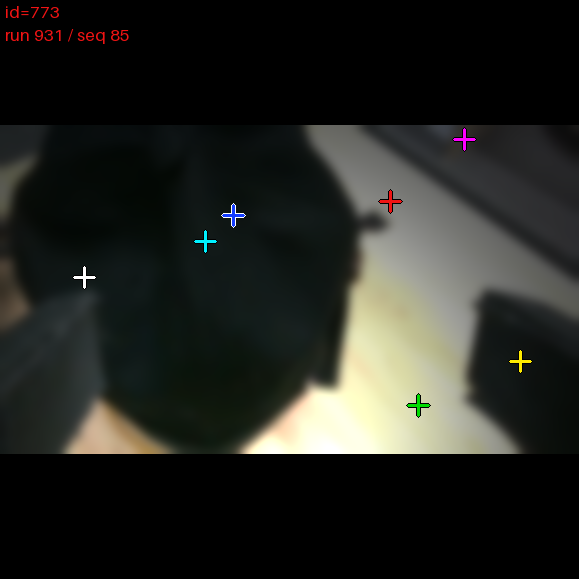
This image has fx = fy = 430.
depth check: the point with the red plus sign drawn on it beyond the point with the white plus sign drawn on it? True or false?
true
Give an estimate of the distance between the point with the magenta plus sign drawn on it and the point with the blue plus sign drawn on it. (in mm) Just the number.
1590
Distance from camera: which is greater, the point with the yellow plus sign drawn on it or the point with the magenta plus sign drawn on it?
point with the magenta plus sign drawn on it
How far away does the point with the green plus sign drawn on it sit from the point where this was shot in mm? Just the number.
386
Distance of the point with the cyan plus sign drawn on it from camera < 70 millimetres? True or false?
false
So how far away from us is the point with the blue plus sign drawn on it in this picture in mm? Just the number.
162
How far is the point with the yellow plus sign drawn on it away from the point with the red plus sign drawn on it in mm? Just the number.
464
